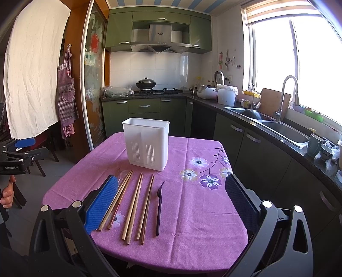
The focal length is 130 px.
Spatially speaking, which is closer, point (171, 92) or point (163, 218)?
point (163, 218)

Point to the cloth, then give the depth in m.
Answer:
(192, 208), 0.297 m

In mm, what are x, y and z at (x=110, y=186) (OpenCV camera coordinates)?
(-50, 39, 99)

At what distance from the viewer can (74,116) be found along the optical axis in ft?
3.954

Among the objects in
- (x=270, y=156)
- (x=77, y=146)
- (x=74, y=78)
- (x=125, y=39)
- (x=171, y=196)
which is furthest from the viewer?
(x=125, y=39)

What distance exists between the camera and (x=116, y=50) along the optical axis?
1.736 m

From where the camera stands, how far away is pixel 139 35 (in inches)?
69.43

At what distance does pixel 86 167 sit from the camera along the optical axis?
42.1 cm

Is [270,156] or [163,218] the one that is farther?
[270,156]

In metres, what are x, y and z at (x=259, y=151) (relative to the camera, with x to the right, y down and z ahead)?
(0.527, 0.065, 0.648)

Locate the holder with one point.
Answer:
(146, 144)

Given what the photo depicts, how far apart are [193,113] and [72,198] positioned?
163.5 centimetres

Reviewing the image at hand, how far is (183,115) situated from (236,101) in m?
0.872

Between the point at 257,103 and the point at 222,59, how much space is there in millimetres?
1061

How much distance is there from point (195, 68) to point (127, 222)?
8.544ft

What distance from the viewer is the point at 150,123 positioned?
1.395ft

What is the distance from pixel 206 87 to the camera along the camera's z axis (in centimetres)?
150.6

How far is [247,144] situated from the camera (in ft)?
2.495

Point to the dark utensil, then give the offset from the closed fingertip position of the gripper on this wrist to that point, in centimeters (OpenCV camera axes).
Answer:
[158,204], offset (-2.8, 12.5, 17.3)

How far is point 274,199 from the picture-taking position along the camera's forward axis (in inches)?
19.31
